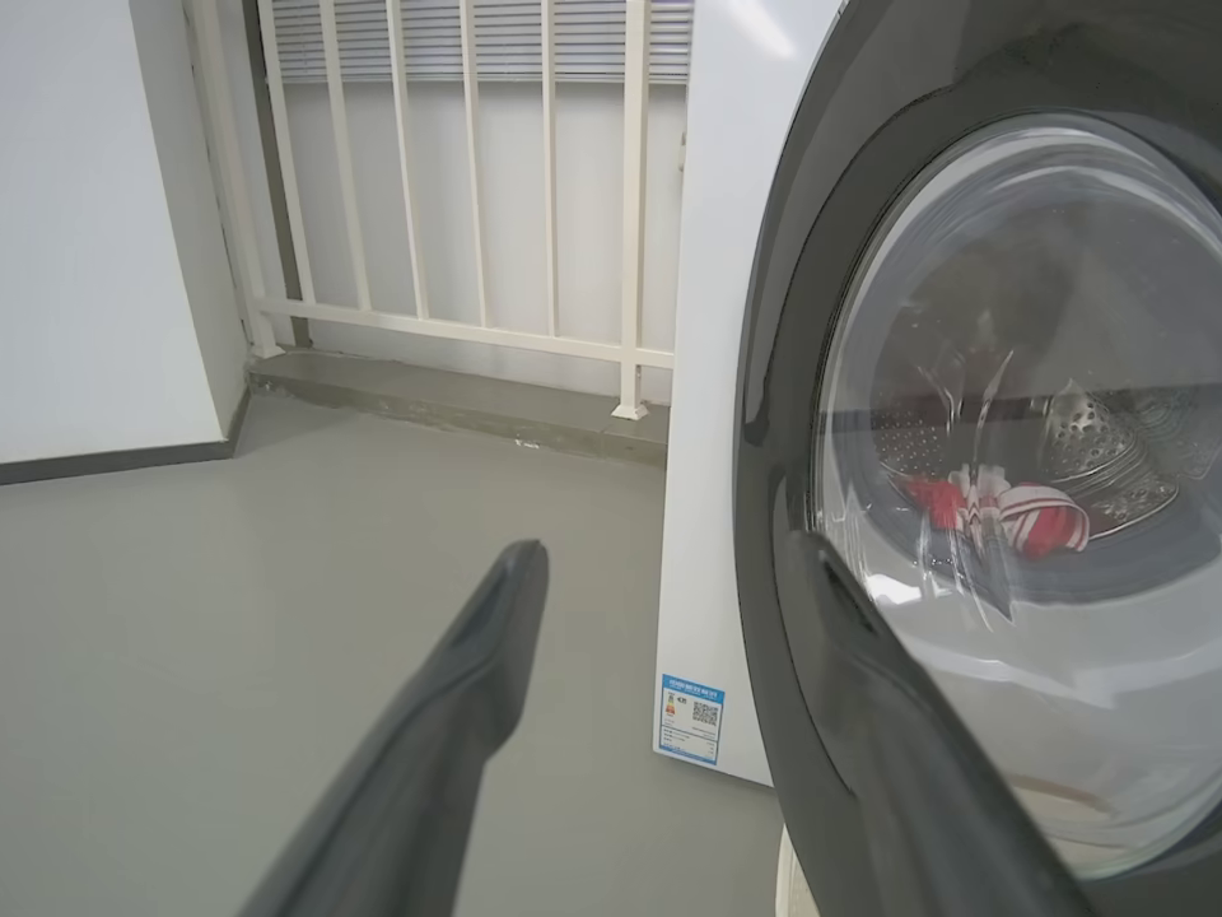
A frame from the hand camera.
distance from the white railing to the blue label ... 105.3 cm.
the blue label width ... 6.4 cm.
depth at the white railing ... 120.0 cm.
